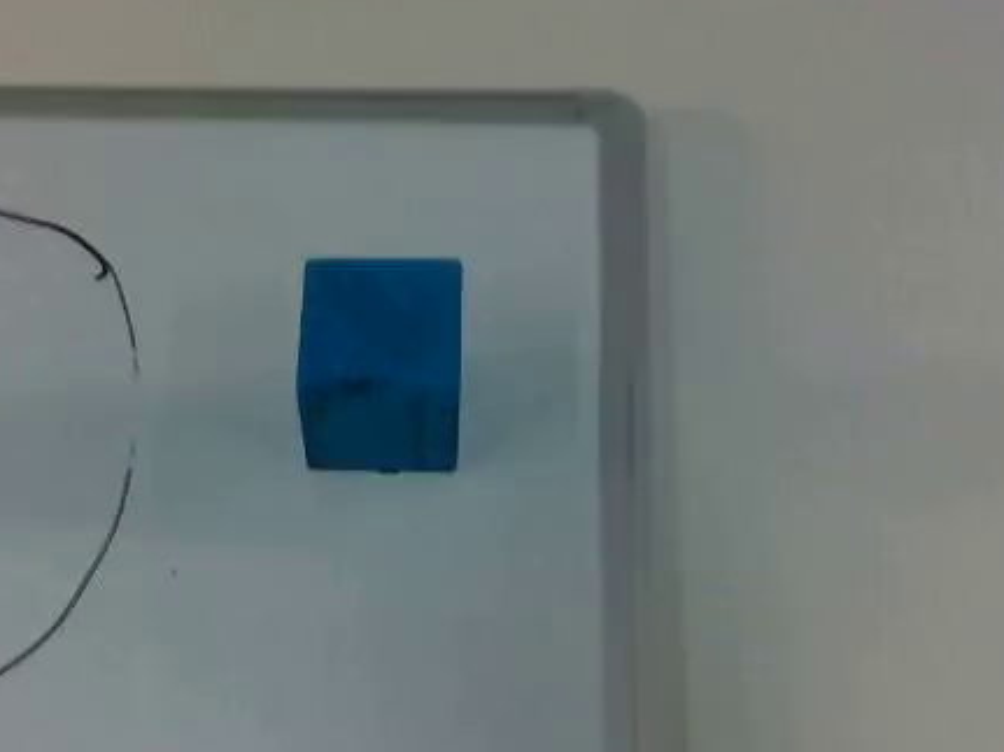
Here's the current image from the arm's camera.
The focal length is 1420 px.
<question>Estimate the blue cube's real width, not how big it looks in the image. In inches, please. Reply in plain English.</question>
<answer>The breadth of the blue cube is about 1.9 in.</answer>
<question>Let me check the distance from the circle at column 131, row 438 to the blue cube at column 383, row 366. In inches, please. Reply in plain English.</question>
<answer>The distance from the circle to the blue cube is 4.0 in.</answer>
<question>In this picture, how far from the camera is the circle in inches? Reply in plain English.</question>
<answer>The camera's distance to the circle comes out to 18.5 in.</answer>
